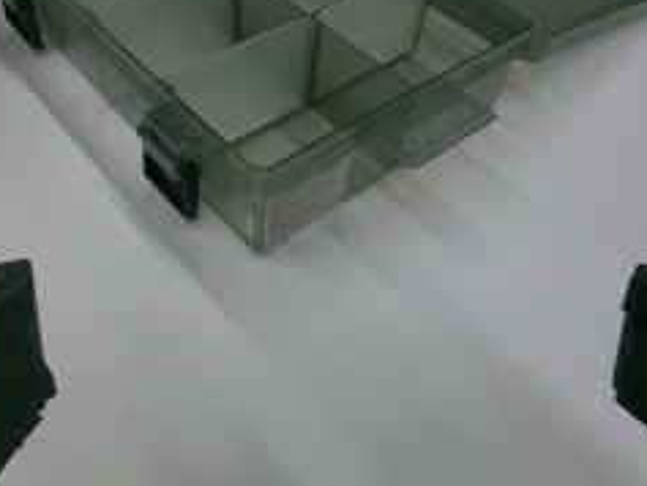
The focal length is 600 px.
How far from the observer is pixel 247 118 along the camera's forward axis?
0.22 metres

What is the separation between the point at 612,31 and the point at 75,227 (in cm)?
26.7

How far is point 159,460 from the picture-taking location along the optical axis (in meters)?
0.15

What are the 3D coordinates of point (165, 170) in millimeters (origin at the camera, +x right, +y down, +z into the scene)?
(-51, -23, 187)

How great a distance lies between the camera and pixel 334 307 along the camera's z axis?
0.19 m

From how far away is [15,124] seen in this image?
22.1 centimetres

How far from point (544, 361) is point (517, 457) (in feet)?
0.11

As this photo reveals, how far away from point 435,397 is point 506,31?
14.1 cm

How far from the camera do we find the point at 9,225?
0.632 ft

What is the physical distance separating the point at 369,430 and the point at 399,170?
10.2cm

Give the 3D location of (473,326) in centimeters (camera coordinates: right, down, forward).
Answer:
(4.6, 2.6, 18.9)

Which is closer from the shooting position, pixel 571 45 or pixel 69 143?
pixel 69 143

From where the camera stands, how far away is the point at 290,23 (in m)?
0.20

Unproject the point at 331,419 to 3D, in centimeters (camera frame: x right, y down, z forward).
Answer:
(0.2, 4.9, 16.6)

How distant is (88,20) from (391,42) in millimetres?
122

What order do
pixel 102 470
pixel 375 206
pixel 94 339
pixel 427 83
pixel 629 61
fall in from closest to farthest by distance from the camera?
pixel 102 470 → pixel 94 339 → pixel 427 83 → pixel 375 206 → pixel 629 61

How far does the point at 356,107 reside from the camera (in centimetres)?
21.7

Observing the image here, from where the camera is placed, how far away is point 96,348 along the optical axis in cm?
17.0

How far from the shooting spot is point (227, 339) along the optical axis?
0.580ft

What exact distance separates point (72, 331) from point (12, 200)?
0.06m

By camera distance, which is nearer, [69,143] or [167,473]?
[167,473]

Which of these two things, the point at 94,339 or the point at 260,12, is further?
the point at 260,12

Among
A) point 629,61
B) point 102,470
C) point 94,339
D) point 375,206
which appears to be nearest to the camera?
point 102,470
